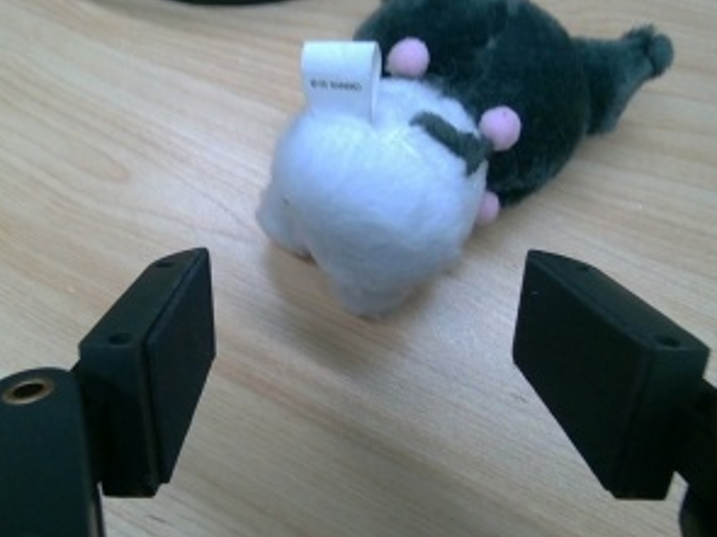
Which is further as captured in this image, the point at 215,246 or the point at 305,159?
the point at 215,246

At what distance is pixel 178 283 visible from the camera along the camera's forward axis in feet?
0.280

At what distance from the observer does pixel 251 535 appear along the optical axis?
0.126 meters

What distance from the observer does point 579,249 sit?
0.169m

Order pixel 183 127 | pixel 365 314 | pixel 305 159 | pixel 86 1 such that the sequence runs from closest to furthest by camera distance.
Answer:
pixel 305 159 < pixel 365 314 < pixel 183 127 < pixel 86 1

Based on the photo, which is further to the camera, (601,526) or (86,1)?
(86,1)

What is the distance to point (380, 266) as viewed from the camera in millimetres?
122

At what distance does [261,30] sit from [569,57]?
116 mm

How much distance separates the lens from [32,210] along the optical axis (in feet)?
0.528

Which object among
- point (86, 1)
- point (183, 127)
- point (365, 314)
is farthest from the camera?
point (86, 1)

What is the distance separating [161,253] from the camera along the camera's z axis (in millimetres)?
157

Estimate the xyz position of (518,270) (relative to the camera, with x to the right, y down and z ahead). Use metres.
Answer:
(0.048, 0.001, 0.164)

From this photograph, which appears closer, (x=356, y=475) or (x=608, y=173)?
(x=356, y=475)

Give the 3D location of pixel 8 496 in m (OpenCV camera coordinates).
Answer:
(-0.034, 0.022, 0.048)

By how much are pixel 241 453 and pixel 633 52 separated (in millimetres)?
162

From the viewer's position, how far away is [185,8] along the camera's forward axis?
0.670 ft

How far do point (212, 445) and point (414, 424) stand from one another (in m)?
0.053

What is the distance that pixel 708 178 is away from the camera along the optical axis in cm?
18.5

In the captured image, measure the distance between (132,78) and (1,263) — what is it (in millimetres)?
81

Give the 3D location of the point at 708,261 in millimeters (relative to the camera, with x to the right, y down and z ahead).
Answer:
(108, -2, 171)

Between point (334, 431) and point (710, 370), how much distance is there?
4.22 inches

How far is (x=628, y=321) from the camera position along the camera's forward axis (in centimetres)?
7.7
